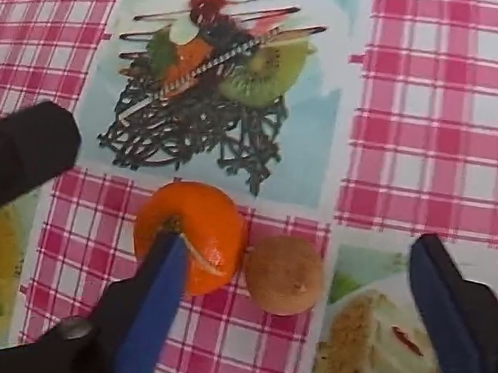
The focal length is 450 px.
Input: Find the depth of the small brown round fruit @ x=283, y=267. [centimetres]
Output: 13.1
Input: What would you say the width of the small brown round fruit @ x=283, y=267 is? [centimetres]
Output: 2.4
